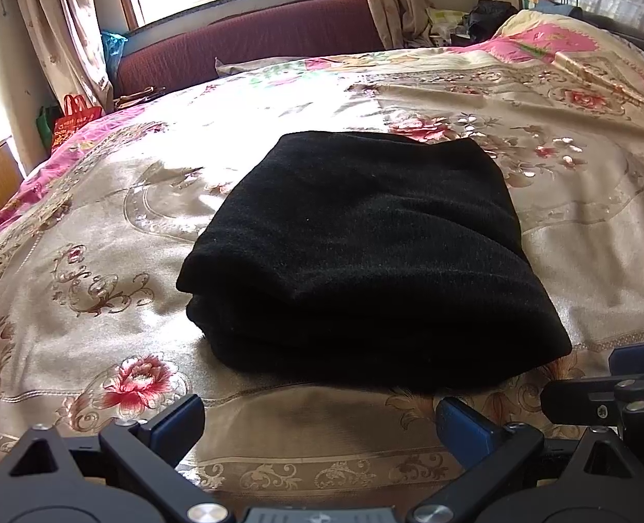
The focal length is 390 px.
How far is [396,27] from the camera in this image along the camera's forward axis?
1976 mm

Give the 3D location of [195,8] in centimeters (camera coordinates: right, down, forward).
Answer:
(-76.2, -160.2, 193.6)

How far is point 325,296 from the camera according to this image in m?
0.183

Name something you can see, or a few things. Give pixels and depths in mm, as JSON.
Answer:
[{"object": "maroon sofa", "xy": [255, 51], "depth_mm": 2000}, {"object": "flowered bedspread", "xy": [59, 262], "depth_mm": 391}]

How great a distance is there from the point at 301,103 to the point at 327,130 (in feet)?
0.615

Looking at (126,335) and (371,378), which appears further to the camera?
(126,335)

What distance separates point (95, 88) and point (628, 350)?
8.383 ft

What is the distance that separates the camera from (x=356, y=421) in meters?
0.181

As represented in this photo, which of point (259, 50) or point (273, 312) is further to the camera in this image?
point (259, 50)

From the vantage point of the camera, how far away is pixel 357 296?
7.02 inches

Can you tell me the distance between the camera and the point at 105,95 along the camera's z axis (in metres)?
1.929

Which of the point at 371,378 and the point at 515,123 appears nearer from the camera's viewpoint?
the point at 371,378

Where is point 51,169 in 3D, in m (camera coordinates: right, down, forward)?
(-0.728, -0.278, 0.847)

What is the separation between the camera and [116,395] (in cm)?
21.5

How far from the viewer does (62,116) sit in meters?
1.971

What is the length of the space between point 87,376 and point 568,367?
1.034 feet

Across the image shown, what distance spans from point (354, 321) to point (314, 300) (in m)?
0.022

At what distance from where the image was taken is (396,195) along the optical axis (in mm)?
272
